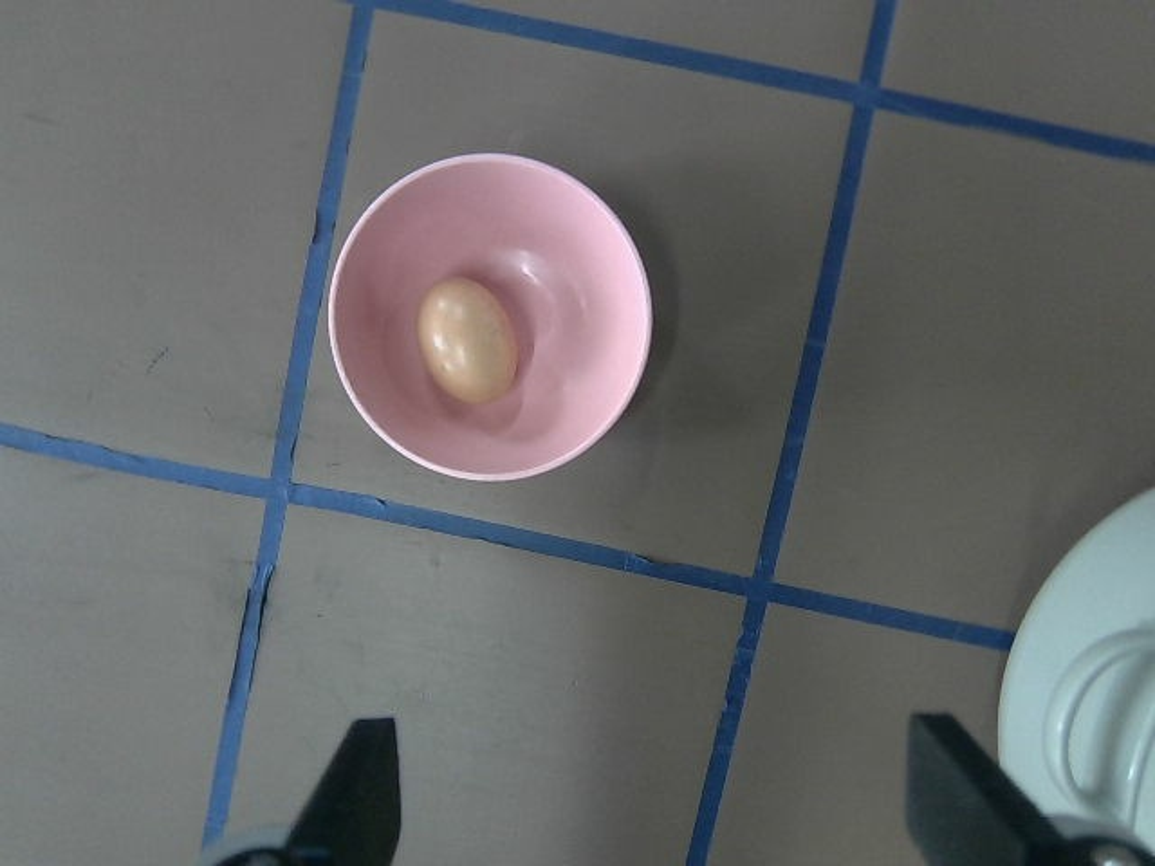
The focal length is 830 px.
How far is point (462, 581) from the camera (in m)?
0.410
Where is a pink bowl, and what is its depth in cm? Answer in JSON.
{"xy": [511, 224], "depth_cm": 38.1}
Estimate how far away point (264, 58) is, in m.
0.395
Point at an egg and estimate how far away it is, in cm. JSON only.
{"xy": [466, 338], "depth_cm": 36.7}
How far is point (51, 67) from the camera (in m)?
0.398
